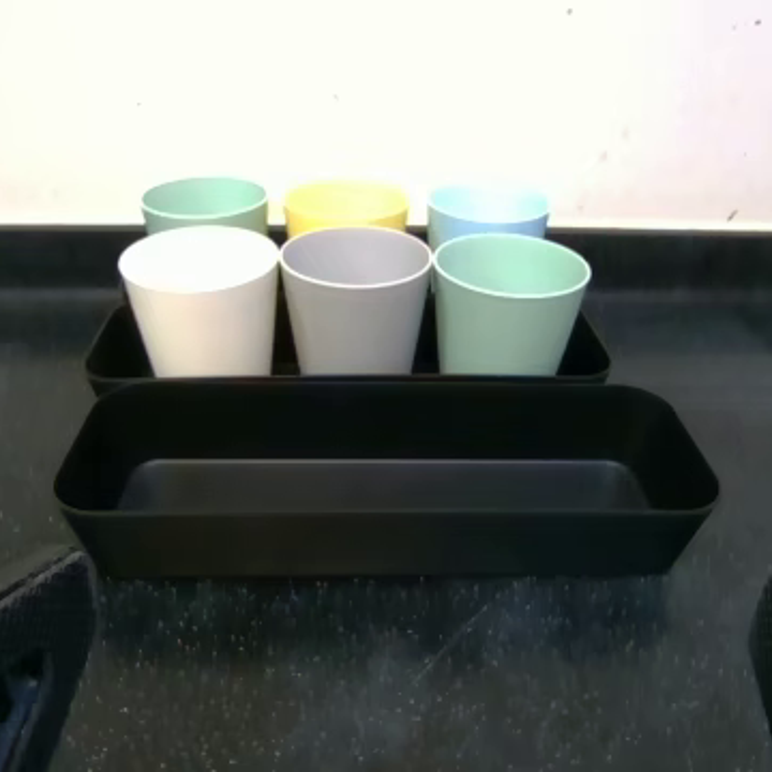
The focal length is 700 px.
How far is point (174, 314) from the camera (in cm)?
33.1
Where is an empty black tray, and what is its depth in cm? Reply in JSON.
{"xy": [384, 492], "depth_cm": 34.0}
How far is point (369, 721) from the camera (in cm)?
24.0
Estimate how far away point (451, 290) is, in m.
0.360
